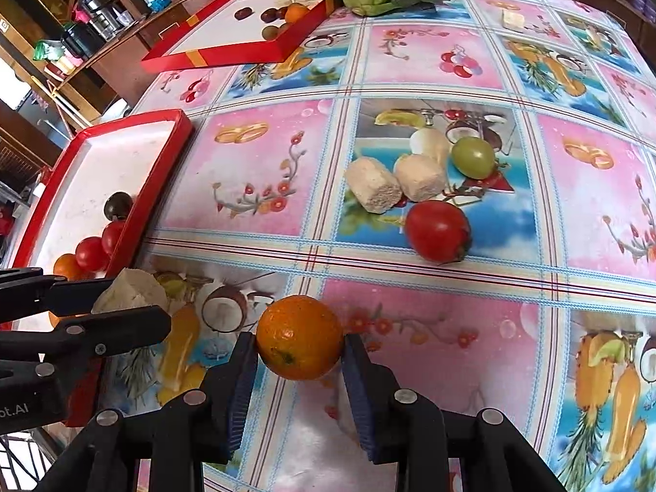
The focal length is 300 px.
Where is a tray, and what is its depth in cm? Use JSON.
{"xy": [253, 50], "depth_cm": 26.2}
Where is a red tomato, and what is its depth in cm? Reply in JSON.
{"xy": [436, 226], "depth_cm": 12.8}
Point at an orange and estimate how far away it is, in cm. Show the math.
Position in the image: (298, 333)
Edges: (256, 337), (343, 337)
Size in the image = 343 - 256 = 87 px
Real size ≈ 3.3 cm
Distance = focal length · real size / size in the image = 300 · 3.3 / 87 = 11.4 cm
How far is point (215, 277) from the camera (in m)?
0.19
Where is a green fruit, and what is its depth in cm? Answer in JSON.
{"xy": [474, 158], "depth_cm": 14.2}
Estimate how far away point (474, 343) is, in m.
0.13
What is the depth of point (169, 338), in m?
0.18
